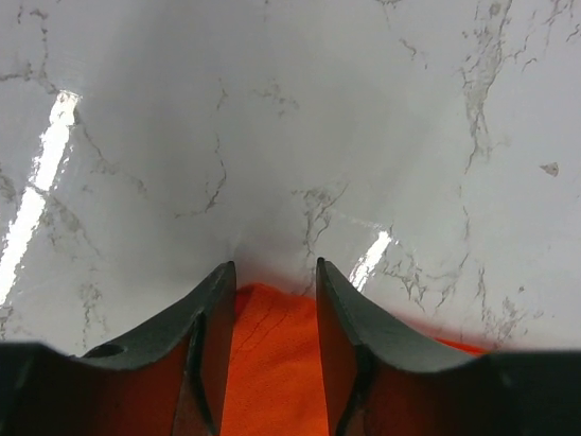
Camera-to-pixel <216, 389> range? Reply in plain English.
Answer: I'd say 107 mm.
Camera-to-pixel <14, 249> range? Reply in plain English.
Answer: I'd say 124 mm.
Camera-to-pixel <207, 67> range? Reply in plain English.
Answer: I'd say 125 mm.
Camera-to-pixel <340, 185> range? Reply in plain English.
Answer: I'd say 155 mm.
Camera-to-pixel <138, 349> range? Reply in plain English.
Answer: I'd say 73 mm.
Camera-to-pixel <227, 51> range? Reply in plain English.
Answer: I'd say 125 mm.
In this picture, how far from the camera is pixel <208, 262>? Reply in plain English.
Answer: About 148 mm from the camera.
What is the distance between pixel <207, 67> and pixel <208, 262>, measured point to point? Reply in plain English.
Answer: Estimated: 66 mm.
